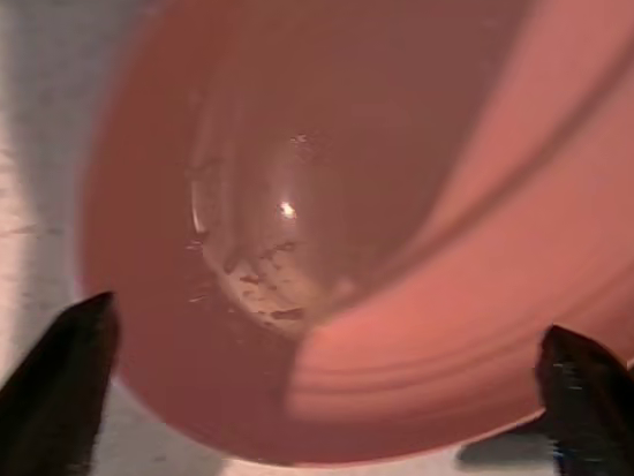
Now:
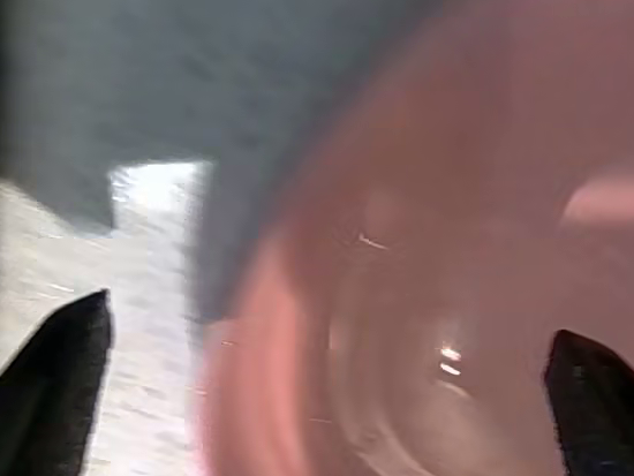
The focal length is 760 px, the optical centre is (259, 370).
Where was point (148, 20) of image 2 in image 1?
out of view
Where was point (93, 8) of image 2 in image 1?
out of view
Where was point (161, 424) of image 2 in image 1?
out of view
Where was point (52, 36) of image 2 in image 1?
out of view
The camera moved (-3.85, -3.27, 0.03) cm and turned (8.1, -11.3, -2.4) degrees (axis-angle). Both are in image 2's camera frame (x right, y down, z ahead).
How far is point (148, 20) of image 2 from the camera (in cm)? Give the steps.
Match in image 1: out of view, so can't triangulate
Estimated depth ≈ 11.0 cm
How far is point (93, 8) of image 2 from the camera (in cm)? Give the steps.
Match in image 1: out of view, so can't triangulate
Estimated depth ≈ 10.8 cm
